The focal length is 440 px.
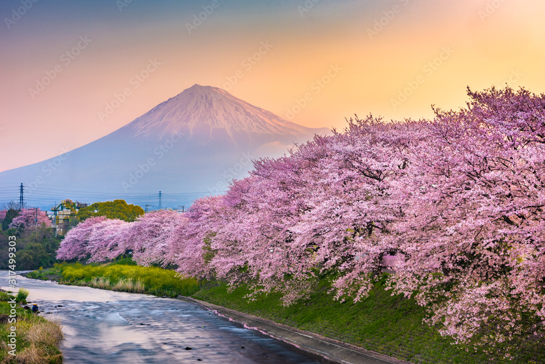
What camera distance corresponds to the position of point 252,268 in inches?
1219

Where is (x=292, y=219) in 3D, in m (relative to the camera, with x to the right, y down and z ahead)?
(1.29, 2.34, 27.58)

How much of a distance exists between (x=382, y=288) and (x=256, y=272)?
10620 millimetres

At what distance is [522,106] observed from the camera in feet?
50.2

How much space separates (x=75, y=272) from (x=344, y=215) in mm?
53666

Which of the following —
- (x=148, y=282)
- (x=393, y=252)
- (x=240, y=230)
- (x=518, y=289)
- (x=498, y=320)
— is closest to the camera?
(x=518, y=289)

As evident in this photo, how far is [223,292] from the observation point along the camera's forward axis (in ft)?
133

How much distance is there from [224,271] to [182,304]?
957cm

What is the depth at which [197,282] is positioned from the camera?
47.5 m

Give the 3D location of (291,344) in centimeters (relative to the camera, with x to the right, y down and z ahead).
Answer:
(105, 906, 2442)

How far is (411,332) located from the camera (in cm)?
1911

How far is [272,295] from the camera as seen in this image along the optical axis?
32719mm

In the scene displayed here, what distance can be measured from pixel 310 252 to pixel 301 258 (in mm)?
1563

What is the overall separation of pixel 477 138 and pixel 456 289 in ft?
20.5

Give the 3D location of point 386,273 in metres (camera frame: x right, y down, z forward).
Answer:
(6.66, 5.37, 25.58)

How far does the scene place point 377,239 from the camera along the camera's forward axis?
21.2 m

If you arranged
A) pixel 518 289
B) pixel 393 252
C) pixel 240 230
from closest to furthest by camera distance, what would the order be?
pixel 518 289
pixel 393 252
pixel 240 230

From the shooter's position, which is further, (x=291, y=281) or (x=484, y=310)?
(x=291, y=281)

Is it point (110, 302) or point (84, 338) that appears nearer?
point (84, 338)

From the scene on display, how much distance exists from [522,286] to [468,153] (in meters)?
4.73

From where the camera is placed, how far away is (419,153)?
59.5ft

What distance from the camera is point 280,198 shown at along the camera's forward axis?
1170 inches

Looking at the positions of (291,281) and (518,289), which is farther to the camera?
(291,281)
